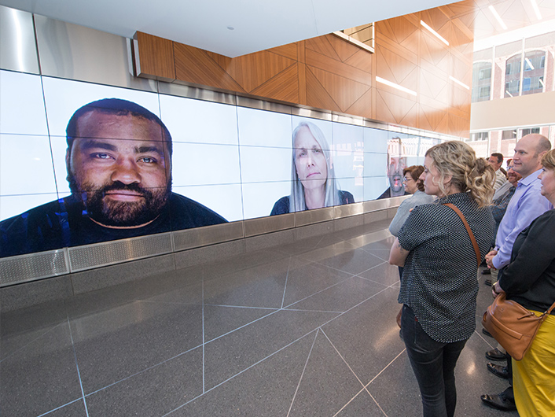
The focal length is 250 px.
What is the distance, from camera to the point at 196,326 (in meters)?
2.80

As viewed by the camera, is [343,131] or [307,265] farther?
[343,131]

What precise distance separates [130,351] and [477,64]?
2000cm

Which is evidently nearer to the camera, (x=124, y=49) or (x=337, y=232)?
(x=124, y=49)

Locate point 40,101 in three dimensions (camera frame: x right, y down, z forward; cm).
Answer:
(-318, -144, 335)

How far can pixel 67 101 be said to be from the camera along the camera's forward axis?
3.52 metres

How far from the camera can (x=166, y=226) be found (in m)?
4.46

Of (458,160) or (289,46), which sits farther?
(289,46)

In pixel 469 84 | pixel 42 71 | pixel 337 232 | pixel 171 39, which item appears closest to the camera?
pixel 42 71

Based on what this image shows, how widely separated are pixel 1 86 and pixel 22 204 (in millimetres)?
1484

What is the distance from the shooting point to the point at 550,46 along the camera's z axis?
479 inches

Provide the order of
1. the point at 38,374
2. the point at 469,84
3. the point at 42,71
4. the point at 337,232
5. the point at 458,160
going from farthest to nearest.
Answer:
the point at 469,84 → the point at 337,232 → the point at 42,71 → the point at 38,374 → the point at 458,160

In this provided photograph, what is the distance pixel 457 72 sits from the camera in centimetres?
1161

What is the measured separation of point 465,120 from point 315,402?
15208 millimetres

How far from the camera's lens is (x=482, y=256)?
1.22 m

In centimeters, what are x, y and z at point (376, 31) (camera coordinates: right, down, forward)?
(294, -526, 744)

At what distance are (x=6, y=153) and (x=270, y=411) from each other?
4282mm

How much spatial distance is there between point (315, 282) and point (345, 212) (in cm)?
418

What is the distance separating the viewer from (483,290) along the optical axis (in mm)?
3447

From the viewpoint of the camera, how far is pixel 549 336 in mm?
1338

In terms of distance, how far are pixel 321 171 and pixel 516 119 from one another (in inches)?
509

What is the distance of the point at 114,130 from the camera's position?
3.89 metres

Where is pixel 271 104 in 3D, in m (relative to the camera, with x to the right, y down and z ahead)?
(-0.13, -2.38, 5.70)
